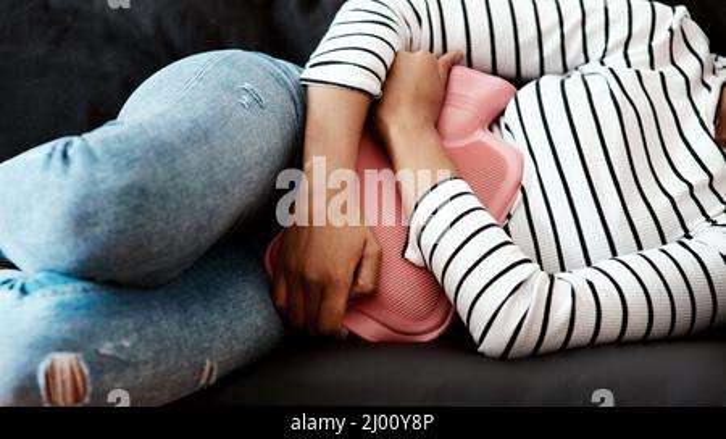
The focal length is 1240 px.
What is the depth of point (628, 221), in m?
1.265
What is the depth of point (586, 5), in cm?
141.3
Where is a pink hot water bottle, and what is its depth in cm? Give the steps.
Pixel: (488, 179)
Edge pixels: (371, 341), (497, 79)
Span in the image = √((497 - 371)² + (341 - 79)²) = 291 px
Actual span ≈ 30.0 cm
Depth = focal length × actual span / span in the image = 1240 × 30.0 / 291 = 127.8 cm
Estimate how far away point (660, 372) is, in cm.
118.0
